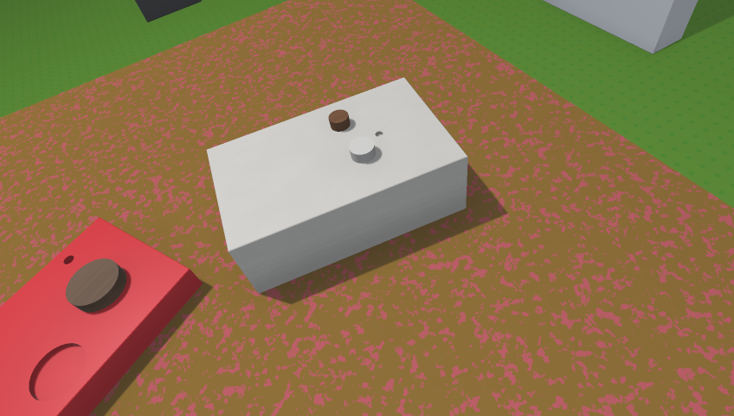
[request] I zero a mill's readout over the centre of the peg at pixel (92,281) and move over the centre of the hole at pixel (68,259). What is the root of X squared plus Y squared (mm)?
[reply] about 50 millimeters
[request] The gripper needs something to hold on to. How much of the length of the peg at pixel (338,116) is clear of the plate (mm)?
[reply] about 9 millimeters
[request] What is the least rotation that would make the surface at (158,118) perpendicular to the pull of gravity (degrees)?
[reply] about 0°
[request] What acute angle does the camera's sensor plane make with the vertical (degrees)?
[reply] about 51°
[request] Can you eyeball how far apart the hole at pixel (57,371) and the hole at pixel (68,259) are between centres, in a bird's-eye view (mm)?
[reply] about 98 millimeters
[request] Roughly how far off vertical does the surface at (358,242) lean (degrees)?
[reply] about 0°
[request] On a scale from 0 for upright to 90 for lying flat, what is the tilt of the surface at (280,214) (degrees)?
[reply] about 90°
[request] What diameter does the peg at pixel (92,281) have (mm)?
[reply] about 40 millimeters
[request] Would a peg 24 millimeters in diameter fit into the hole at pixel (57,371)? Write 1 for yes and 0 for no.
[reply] 1
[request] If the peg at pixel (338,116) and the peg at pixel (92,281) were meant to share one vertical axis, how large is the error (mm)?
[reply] about 222 millimeters
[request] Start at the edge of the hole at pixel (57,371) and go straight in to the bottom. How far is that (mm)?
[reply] about 4 millimeters
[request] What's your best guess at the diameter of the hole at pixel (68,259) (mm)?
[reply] about 9 millimeters
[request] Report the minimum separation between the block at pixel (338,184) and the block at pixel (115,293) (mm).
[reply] about 41 millimeters
